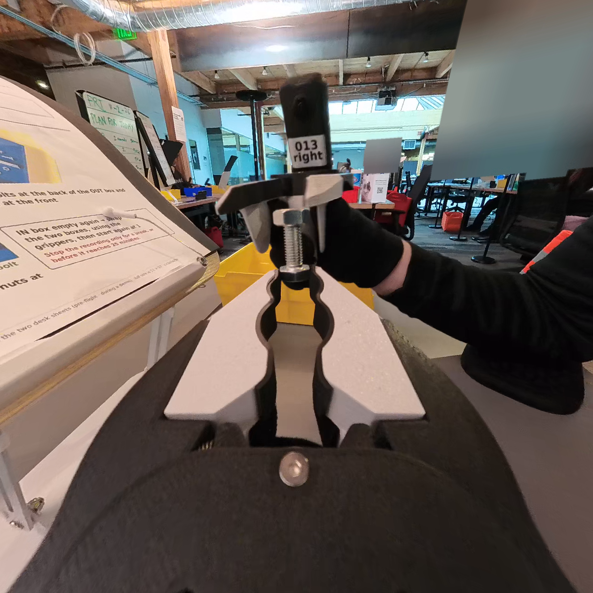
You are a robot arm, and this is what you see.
Find the distance between point (532, 325) and the camera.

about 30 cm

What's the depth of point (187, 357) in this frame?

about 8 cm

how far away is point (577, 355) from the camera in this shot

about 30 cm

Can you tell me whether point (219, 239) or point (17, 71) is closer to the camera?

point (219, 239)

Taking 200 cm as the threshold, is point (409, 8) beyond it from the camera? True or false?

true

Looking at this photo, what's the depth of point (276, 49)?

about 342 cm

